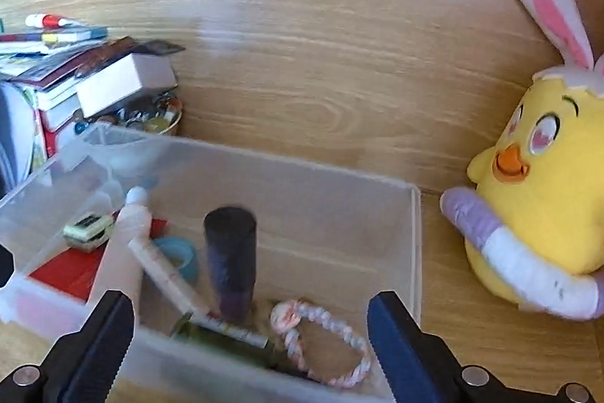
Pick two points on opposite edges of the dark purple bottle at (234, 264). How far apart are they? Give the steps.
True size ≈ 2.4 cm
Endpoints: (208, 264), (256, 264)
Size in pixels = 256 - 208 = 48 px
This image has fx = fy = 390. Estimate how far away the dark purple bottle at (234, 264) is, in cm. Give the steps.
Distance = focal length × true size / size in pixels = 390 × 2.4 / 48 = 19.5 cm
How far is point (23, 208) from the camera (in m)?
0.236
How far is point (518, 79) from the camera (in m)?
0.266
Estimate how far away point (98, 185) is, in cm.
32.2
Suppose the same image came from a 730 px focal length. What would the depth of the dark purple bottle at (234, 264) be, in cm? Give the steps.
Distance = focal length × true size / size in pixels = 730 × 2.4 / 48 = 36.5 cm
